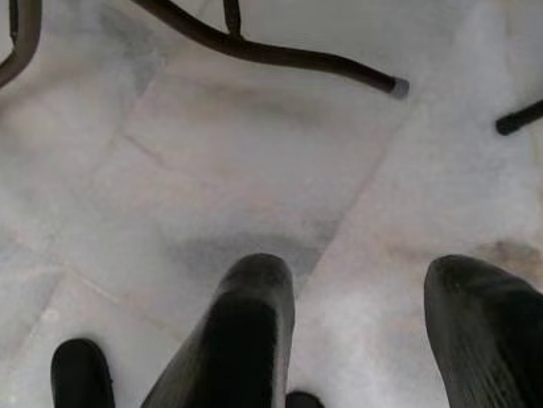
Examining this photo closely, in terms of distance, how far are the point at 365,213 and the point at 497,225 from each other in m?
0.165

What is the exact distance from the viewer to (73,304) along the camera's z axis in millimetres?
672

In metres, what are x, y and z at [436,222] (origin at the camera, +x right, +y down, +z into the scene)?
(0.208, 0.024, 0.665)

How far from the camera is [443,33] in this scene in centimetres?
73.1

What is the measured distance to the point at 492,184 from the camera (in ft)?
2.205

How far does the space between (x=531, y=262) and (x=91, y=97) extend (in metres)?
0.615

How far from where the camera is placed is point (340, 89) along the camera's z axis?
28.30 inches

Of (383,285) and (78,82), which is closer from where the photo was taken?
(383,285)

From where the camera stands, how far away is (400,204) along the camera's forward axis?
2.213 feet

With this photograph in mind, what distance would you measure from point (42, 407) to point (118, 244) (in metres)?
0.219

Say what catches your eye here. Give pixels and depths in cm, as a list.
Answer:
- pale tiled floor [296,149]: 70.2 cm

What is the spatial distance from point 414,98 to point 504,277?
65.4 cm

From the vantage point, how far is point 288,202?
2.247 feet

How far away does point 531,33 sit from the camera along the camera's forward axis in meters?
0.722

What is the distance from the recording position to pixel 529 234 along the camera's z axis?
0.654 metres

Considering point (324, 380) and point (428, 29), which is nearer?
point (324, 380)

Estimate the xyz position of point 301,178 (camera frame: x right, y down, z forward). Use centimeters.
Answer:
(4.0, -3.1, 69.2)
